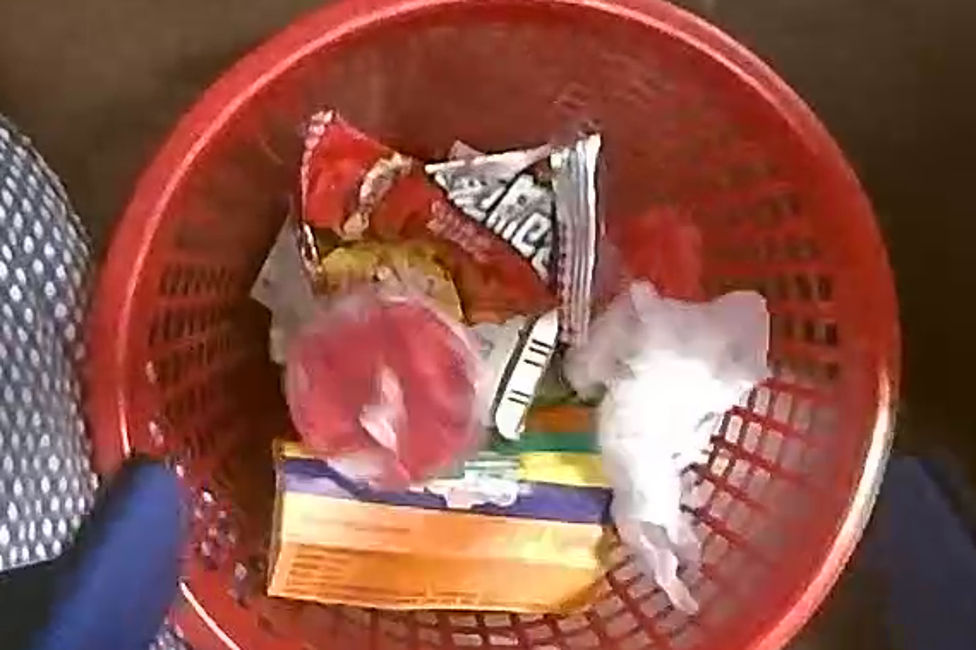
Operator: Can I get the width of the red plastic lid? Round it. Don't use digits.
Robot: six centimetres
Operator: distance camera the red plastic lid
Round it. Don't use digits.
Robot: twenty-eight centimetres
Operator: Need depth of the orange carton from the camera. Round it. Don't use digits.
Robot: twenty-nine centimetres
